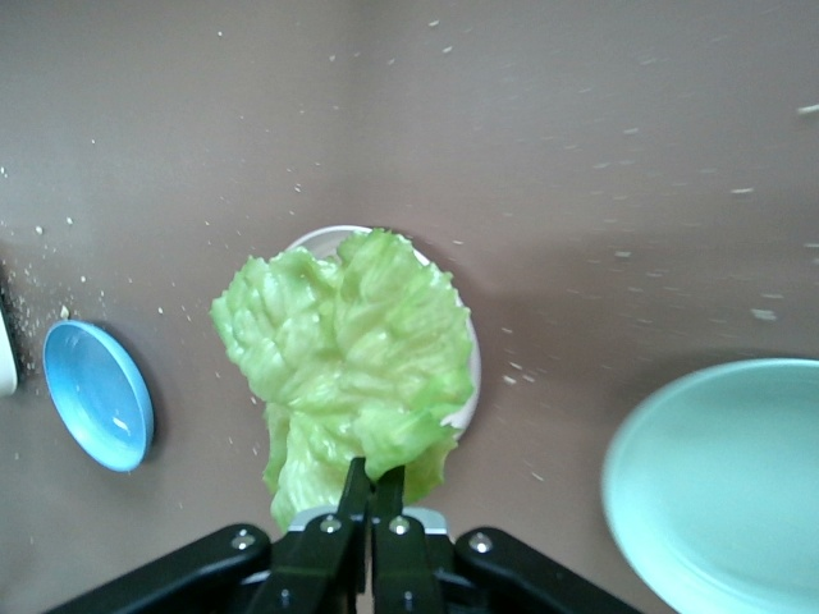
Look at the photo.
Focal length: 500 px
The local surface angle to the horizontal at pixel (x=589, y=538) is 0 degrees.
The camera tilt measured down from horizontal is 57 degrees.
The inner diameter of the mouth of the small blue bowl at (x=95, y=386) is 0.178 meters.
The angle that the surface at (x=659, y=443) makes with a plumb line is 61 degrees.
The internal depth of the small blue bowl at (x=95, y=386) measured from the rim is 0.020 meters.
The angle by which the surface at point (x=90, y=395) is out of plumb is 84 degrees.
